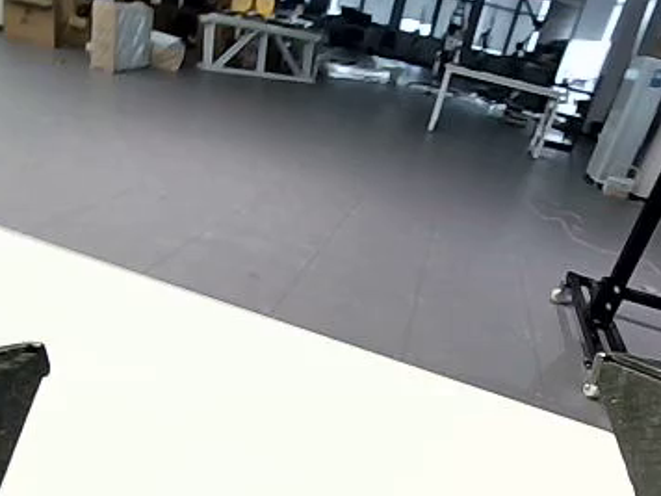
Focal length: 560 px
(1) Check whether the distance from the camera to the point at (36, 253) is below 0.3 metres. Return a boolean.
Solution: false
(2) How far would I have to move to get from the point at (617, 385) to the point at (515, 424) in a straight line? In metres, please.
Solution: 0.321
(3) Please tell me the depth of the point at (617, 385) as seen from the camera. In metres, please.
Solution: 0.091
(4) Answer this for the image: the point at (186, 313) closer to the camera than the point at (602, 337)? Return a boolean.
Solution: true
